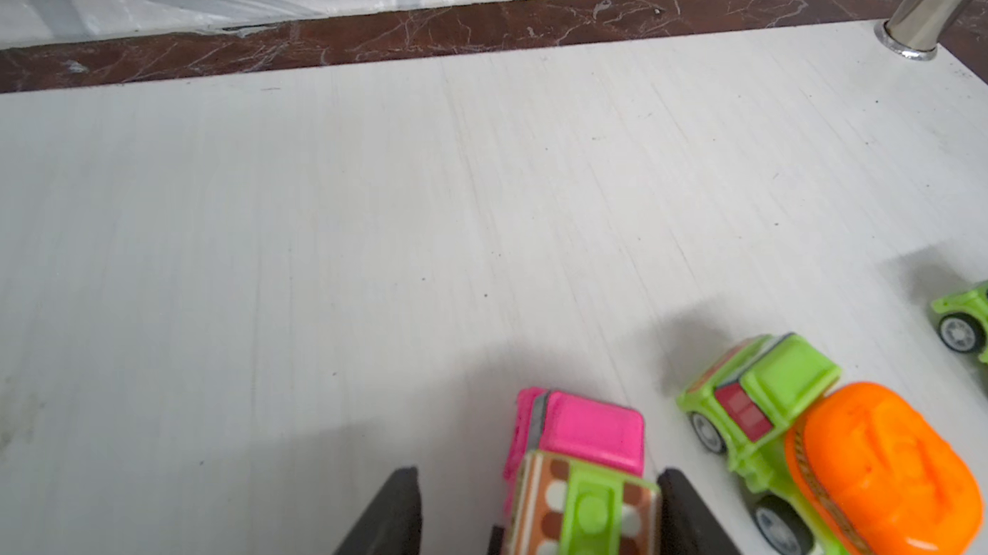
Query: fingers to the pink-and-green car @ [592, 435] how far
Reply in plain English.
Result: Right now, the pink-and-green car @ [592, 435] is 1.7 centimetres from the gripper tips.
